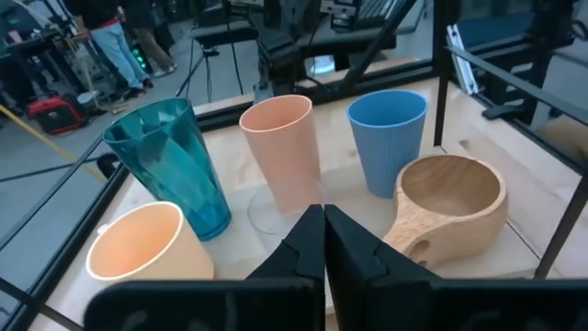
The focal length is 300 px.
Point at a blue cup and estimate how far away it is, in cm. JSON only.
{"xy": [387, 113], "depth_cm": 35.0}
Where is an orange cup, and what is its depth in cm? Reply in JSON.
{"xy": [278, 132], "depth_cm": 28.0}
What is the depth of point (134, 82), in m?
4.142
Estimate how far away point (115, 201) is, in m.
0.572
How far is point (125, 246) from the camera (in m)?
0.288
